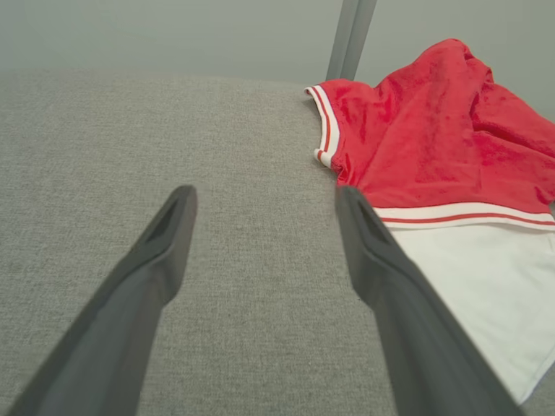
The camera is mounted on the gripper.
[request] Tell me how far into the scene the surface at <412, 388> sits, measured from the camera. Report lengths in centimetres. Return JSON.
[reply] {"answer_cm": 7}
[request] Give me the direct distance from the surface at <412, 388> to the surface at <93, 310>. Report lengths in centimetres. Return JSON.
[reply] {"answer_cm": 6}
[request] Of the surface at <456, 81> and the surface at <386, 217>, is the latter farther from the camera? Return JSON.
[reply] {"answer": false}
[request] How far would I have to move to get from the surface at <386, 217> to the surface at <456, 81> in a straight line (centimetres)? Return JSON.
[reply] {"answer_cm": 17}
